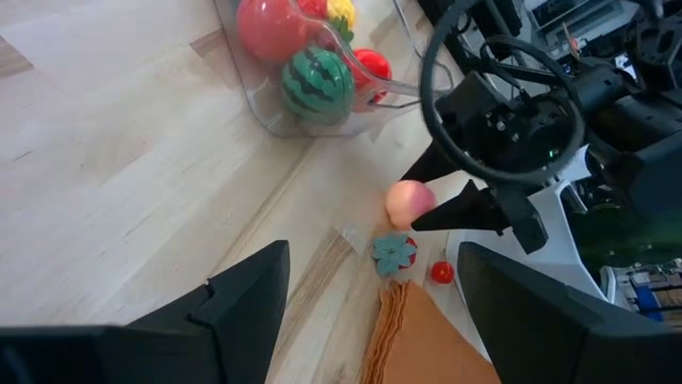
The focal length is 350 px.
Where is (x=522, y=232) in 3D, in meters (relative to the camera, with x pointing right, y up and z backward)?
(0.135, -0.028, -0.260)

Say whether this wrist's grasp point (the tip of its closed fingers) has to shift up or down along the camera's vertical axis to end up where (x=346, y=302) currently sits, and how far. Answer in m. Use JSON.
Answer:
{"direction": "down", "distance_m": 0.061}

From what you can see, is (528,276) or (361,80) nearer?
(528,276)

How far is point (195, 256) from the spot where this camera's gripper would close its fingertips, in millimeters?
124

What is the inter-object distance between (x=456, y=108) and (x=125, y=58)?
0.777 ft

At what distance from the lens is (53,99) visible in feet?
0.53

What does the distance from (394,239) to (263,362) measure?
0.24 meters

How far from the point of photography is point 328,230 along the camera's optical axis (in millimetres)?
264

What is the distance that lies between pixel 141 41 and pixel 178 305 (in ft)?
0.63

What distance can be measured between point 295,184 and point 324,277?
0.07m

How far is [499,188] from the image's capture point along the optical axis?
10.51 inches

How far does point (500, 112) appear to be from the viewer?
0.881 ft

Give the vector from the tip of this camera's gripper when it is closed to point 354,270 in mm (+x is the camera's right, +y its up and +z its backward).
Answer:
(-2, -40, -163)

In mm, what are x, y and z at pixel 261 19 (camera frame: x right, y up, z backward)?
(-62, 132, -258)

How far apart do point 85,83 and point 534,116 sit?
0.29 m

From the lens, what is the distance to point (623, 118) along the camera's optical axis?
25.4 centimetres

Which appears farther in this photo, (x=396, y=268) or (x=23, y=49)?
(x=396, y=268)

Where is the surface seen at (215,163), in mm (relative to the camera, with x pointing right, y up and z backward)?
(-79, 20, -212)

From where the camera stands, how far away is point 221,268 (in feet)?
0.65

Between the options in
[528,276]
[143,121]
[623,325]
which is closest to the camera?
[623,325]

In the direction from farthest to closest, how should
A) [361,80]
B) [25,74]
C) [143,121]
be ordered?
1. [361,80]
2. [143,121]
3. [25,74]

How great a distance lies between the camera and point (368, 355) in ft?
0.86

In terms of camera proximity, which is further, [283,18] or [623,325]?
[283,18]

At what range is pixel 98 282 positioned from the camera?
0.16m

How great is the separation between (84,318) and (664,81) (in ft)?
1.27

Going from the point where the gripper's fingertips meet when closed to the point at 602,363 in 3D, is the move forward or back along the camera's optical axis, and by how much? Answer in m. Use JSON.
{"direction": "back", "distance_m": 0.055}

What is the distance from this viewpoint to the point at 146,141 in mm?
186
